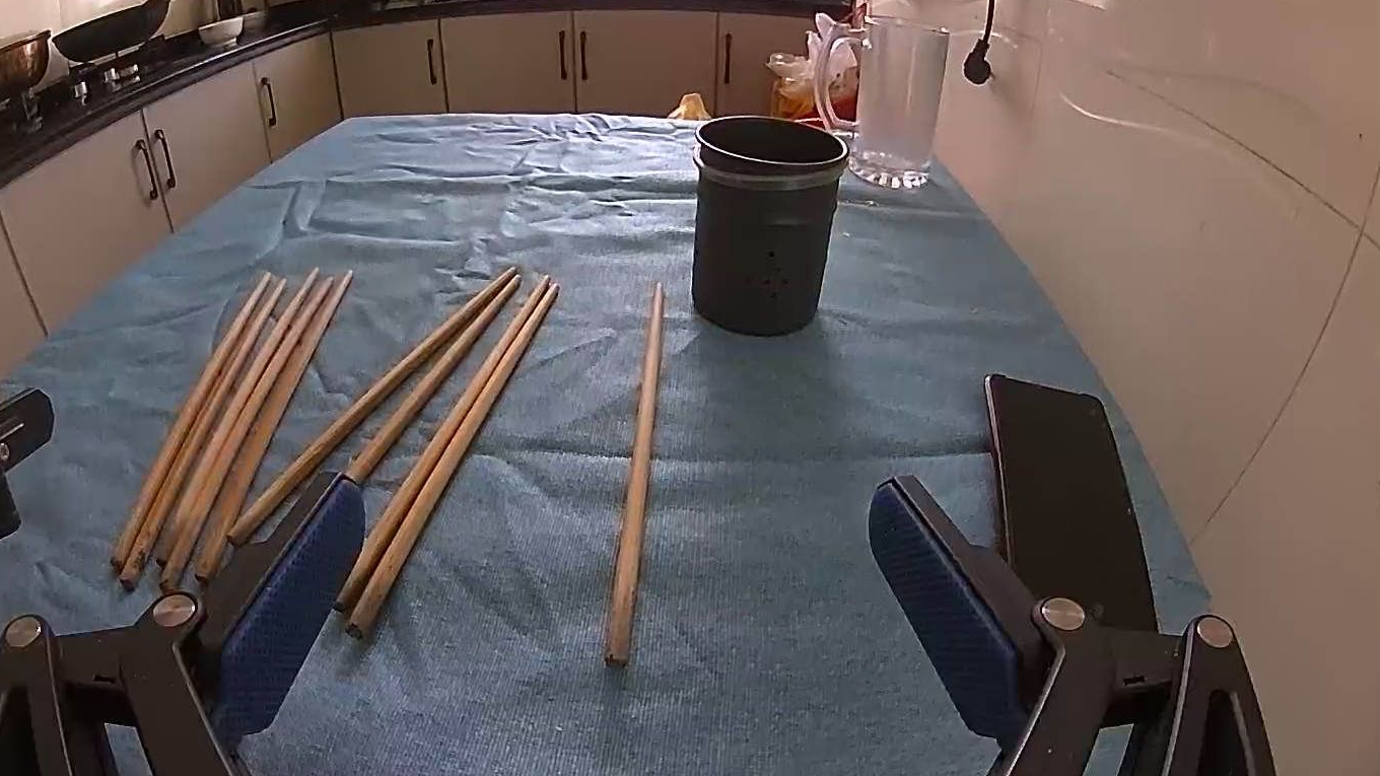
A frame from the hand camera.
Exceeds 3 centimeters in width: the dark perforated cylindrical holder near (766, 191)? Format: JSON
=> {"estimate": true}
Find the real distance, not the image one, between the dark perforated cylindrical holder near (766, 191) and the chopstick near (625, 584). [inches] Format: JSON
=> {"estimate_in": 7.3}
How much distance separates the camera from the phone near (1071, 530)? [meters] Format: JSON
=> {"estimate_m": 0.194}
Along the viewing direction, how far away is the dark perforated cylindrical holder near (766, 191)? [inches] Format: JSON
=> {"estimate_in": 11.3}
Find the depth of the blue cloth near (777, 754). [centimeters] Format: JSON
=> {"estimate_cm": 14.6}
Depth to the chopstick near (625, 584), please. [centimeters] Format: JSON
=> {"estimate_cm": 19.8}
